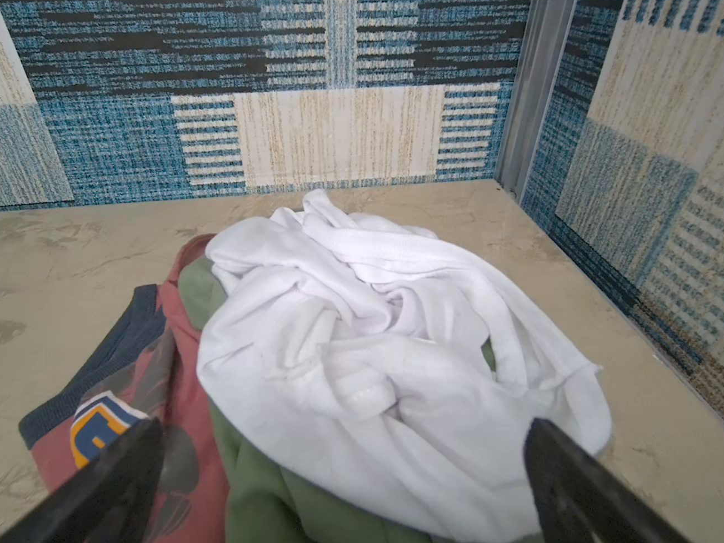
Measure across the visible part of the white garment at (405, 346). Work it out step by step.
Physical size ≈ 12.6 cm
Edge pixels: (328, 489), (459, 247)
Size in pixels = √((459 − 328)² + (489 − 247)²) = 275 px
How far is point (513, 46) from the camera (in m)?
0.446
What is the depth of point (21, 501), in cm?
19.8
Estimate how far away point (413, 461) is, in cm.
13.6
